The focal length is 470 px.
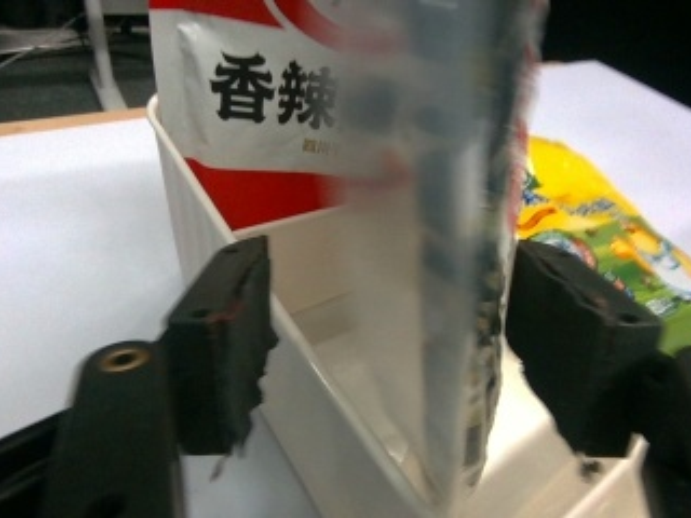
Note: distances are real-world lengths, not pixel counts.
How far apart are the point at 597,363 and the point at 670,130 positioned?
56.0cm

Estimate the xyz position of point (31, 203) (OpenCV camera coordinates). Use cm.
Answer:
(-17.4, -3.0, 25.8)

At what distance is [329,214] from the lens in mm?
210

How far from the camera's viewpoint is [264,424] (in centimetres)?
19.1

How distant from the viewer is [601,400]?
0.073 meters

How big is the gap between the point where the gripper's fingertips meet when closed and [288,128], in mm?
112

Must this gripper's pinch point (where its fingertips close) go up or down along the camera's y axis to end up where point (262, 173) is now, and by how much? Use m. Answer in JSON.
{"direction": "up", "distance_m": 0.045}

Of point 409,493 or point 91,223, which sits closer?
point 409,493

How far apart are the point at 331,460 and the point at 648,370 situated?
0.234ft

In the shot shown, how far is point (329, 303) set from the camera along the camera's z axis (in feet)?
0.773

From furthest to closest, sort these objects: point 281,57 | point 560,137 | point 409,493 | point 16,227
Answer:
point 560,137, point 16,227, point 281,57, point 409,493

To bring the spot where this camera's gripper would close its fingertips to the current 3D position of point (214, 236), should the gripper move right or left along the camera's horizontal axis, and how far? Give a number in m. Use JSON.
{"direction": "left", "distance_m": 0.047}

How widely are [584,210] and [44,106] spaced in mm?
1593

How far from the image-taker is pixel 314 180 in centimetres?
21.6

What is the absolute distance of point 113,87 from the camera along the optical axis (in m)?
1.507

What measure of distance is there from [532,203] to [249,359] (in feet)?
0.917

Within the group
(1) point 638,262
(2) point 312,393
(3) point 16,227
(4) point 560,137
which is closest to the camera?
(2) point 312,393

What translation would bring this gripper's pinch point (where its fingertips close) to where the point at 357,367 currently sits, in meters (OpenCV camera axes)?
(-0.004, 0.045, 0.115)

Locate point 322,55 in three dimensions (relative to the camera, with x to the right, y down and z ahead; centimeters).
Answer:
(-0.9, -8.3, 19.1)

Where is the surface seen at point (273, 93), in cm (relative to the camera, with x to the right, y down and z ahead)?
(-2.9, -6.7, 19.0)

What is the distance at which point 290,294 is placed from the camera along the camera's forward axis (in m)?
0.223

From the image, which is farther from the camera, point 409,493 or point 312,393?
point 312,393

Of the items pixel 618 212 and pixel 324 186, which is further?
pixel 618 212

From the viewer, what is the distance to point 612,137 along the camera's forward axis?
46.5cm

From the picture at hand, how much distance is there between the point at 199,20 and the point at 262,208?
7.9cm

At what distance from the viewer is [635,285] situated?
0.265m

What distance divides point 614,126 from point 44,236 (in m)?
0.515
